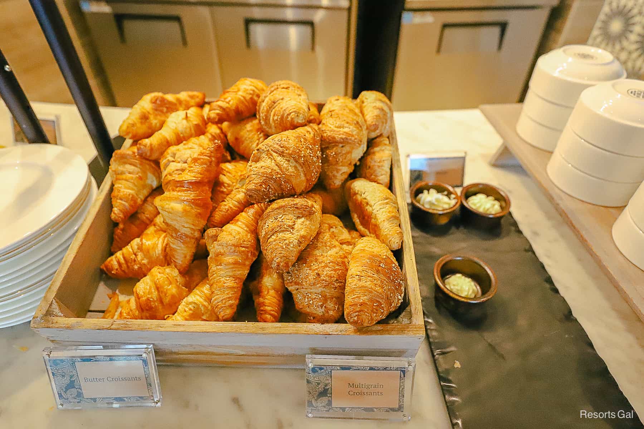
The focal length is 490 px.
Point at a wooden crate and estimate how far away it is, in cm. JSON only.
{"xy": [218, 334], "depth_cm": 42.8}
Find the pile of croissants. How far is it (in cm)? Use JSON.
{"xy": [255, 206], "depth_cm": 49.5}
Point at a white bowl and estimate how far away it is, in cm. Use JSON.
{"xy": [572, 72], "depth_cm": 60.7}
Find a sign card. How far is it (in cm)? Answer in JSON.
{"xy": [103, 375], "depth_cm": 44.6}
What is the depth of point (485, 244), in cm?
64.2
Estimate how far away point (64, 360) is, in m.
0.436
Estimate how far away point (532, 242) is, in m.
0.654
